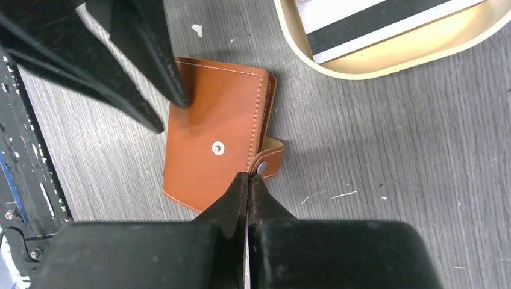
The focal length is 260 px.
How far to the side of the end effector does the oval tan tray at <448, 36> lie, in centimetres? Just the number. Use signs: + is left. -10.4
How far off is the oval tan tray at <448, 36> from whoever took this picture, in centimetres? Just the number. 13.3
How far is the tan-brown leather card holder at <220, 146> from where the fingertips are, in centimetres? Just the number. 3.1
